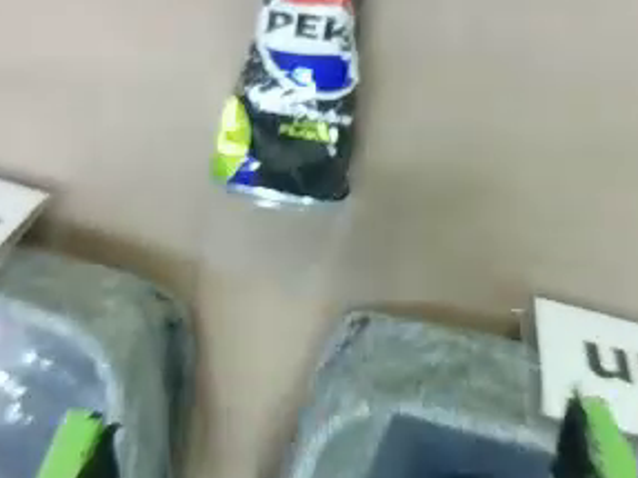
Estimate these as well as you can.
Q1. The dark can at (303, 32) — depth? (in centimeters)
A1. 27.6 centimeters.

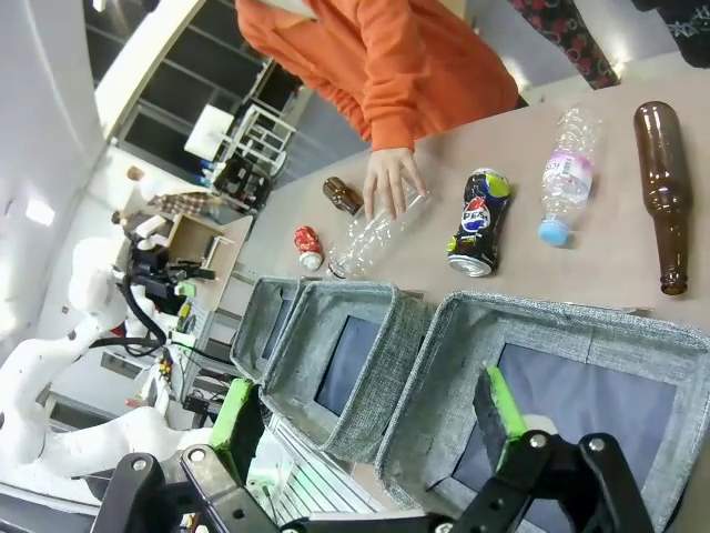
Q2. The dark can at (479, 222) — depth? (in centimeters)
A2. 46.6 centimeters.

